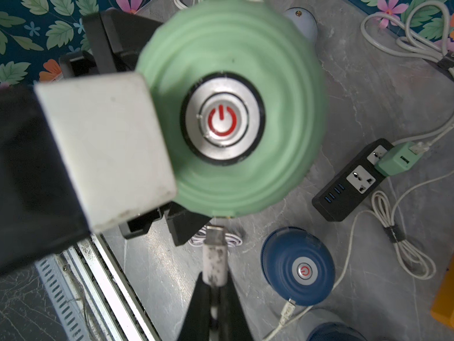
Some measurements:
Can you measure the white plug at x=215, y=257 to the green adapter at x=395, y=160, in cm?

34.6 cm

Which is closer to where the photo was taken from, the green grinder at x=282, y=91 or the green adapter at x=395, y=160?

the green grinder

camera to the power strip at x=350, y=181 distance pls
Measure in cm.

32.9 cm

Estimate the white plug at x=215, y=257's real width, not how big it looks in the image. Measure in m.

0.010 m

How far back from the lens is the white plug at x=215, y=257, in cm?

8.0 cm

